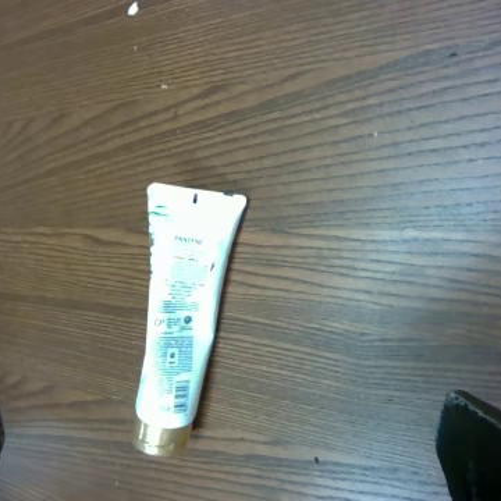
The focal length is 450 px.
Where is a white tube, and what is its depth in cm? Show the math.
Pixel: (195, 216)
Endpoints: (183, 447), (197, 190)
Size in pixels = √((197 - 183)² + (447 - 190)²) = 257 px
Physical size ≈ 20.7 cm
Distance = focal length · physical size / size in pixels = 450 · 20.7 / 257 = 36.2 cm
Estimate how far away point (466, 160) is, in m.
0.288
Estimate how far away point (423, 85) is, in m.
0.300
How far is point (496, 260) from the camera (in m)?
0.280
